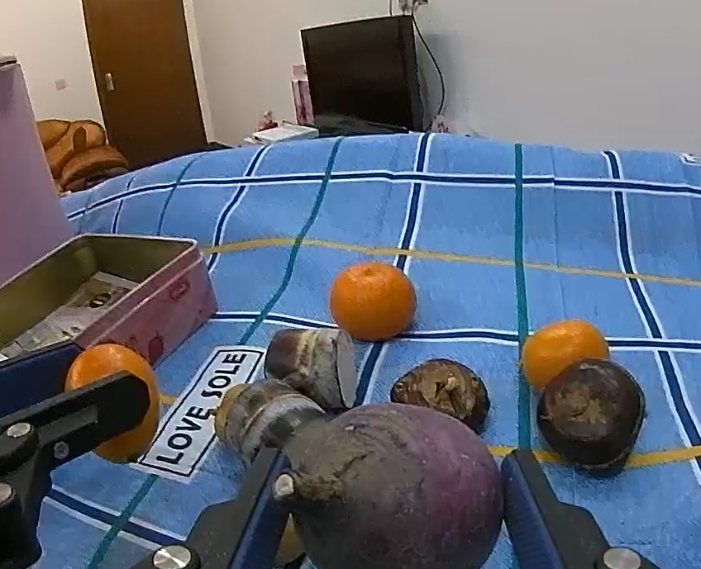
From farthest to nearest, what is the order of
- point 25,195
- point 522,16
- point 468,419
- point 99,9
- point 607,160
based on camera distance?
point 99,9 → point 522,16 → point 25,195 → point 607,160 → point 468,419

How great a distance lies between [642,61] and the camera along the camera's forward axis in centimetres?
106.7

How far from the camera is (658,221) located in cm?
31.0

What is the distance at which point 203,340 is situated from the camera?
0.982ft

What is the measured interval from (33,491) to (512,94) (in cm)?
165.9

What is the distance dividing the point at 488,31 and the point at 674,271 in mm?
1456

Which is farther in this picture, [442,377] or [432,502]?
[442,377]

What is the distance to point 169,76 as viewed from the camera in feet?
13.12

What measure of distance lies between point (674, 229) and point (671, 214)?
0.041 feet

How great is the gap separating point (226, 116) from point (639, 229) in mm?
4038

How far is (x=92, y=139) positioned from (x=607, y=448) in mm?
3987

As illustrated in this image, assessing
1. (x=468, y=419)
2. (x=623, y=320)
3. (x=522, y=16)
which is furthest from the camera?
(x=522, y=16)

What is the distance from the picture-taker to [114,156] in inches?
127.89

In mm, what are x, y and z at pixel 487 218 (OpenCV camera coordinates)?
(97, -48, 353)

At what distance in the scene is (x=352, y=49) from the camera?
1910mm

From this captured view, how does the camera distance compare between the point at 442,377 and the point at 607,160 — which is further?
the point at 607,160

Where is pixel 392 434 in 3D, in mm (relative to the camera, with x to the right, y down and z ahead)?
(9, 32, 104)

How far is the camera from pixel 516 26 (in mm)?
1372

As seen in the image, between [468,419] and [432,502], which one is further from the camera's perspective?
[468,419]

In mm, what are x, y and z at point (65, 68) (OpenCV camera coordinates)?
(-2401, -1841, 3500)

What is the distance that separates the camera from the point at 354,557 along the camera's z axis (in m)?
0.09

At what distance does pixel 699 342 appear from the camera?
8.74 inches

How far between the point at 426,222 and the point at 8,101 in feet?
1.29
